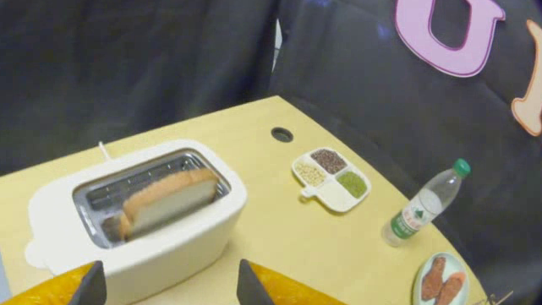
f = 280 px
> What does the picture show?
A slice of bread sits in a white toaster on a light table, with a divided dish, a plastic bottle and a small plate of food nearby, against a dark cloth backdrop.
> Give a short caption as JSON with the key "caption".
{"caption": "A toaster and other items on a pale yellow table"}
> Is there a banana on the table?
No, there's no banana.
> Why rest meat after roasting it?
Resting helps the meat hold on to its juices when it's cut.
> What depth does the camera see the wooden table near column 310, row 243 at?
44.4 centimeters.
